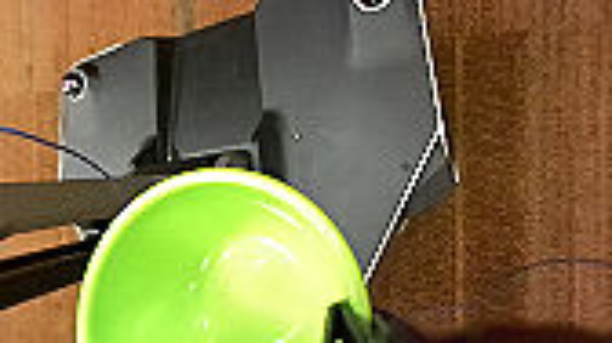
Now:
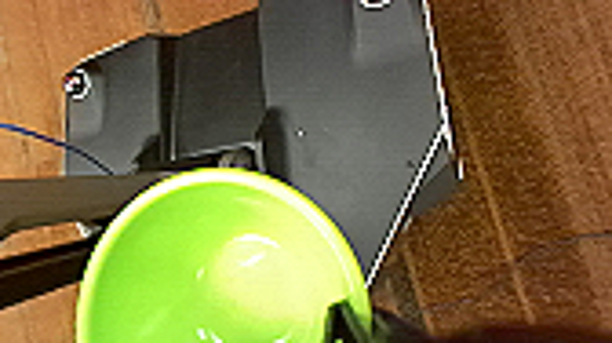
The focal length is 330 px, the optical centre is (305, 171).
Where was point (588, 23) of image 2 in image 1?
[606, 117]
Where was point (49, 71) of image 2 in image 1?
[68, 1]
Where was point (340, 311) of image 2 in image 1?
on the gripper
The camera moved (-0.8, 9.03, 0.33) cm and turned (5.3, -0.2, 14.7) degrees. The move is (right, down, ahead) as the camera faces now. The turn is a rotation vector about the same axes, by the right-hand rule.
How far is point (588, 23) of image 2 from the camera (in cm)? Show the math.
Same point in image 1: (606, 117)
Lens distortion: small
With the camera's turn undone = (606, 117) rotated by (-5.3, 0.2, -14.7) degrees = (582, 74)
Parallax in y = 74 - 23 = 51 px
Pixels from centre = 74 - 171 = -97 px
Depth = (focal length · move down - pixels from centre · move ahead) / parallax = (330 · 9.03 - (-97) · 0.33) / 51 = (2979.9 - (-32.01)) / 51 = 3011.91 / 51 = 59.1 cm
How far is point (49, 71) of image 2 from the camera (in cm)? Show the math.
Same point in image 1: (68, 1)
Lens distortion: small
With the camera's turn undone = (68, 1) rotated by (-5.3, 0.2, -14.7) degrees = (47, 100)
Parallax in y = 100 - 71 = 29 px
Pixels from centre = 100 - 171 = -71 px
Depth = (focal length · move down - pixels from centre · move ahead) / parallax = (330 · 9.03 - (-71) · 0.33) / 29 = (2979.9 - (-23.43)) / 29 = 3003.33 / 29 = 103.6 cm
